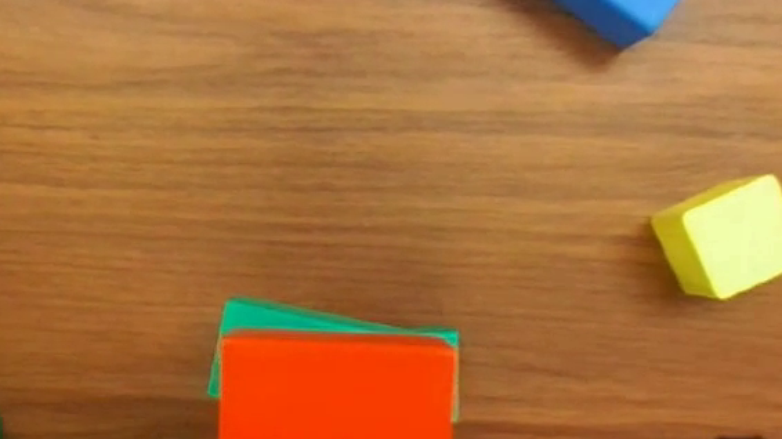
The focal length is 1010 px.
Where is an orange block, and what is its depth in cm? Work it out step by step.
Location: (329, 394)
Edges: (223, 388), (452, 400)
Span in pixels = √((452 - 223)² + (400 - 388)²) = 229 px
Actual span ≈ 6.1 cm
Distance from the camera = focal length × actual span / span in pixels = 1010 × 6.1 / 229 = 26.9 cm
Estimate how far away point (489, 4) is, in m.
0.335
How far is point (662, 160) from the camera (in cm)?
33.8
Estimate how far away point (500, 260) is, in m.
0.346
